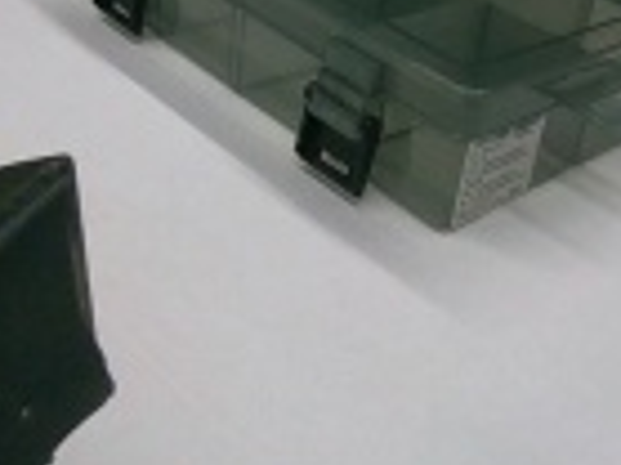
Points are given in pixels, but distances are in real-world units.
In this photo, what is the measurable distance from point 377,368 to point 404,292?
0.095 feet

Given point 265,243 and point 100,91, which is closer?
point 265,243

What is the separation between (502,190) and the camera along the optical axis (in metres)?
0.283

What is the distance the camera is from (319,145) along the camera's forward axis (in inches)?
11.34

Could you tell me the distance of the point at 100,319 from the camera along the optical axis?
0.236 meters

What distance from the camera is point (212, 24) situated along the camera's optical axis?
323 millimetres

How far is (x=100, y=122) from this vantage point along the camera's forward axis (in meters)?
0.307

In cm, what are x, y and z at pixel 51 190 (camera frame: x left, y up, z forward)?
(2.1, 0.4, 8.5)

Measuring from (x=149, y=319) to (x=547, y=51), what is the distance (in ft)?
0.437

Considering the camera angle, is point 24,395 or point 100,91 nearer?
point 24,395

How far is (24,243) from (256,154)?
0.222 metres

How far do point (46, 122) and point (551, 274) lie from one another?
15.6 centimetres

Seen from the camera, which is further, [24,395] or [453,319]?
[453,319]

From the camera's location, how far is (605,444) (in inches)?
8.56

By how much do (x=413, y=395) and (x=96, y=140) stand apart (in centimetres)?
13.0

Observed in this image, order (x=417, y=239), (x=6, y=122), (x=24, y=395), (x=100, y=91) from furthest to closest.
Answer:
(x=100, y=91) > (x=6, y=122) > (x=417, y=239) > (x=24, y=395)

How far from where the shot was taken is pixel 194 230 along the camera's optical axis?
26.9 centimetres

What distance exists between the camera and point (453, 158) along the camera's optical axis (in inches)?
10.23

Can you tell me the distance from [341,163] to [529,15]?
102 millimetres

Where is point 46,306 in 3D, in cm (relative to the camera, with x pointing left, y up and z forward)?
(2.1, -0.6, 8.5)

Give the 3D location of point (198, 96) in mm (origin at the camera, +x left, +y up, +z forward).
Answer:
(35, 45, 326)

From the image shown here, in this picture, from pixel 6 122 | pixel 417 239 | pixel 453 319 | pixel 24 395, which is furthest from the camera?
pixel 6 122

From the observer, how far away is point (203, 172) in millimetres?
291
